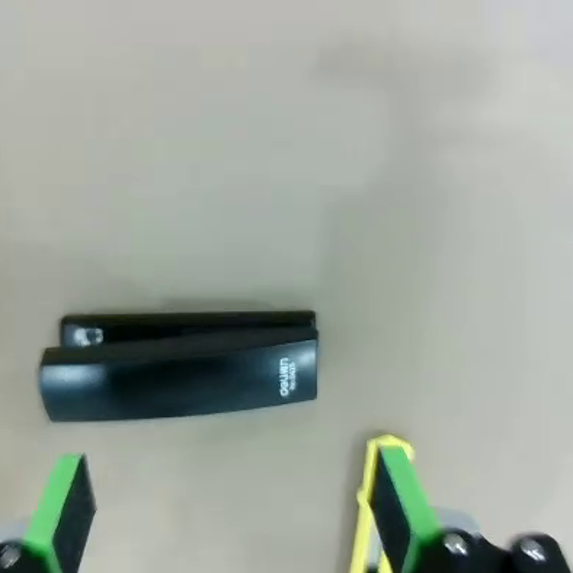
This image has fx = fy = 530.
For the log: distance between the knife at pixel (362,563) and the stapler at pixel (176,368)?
approximately 16.9 centimetres
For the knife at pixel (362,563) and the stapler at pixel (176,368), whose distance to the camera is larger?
the knife
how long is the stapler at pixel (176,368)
approximately 11.0 centimetres
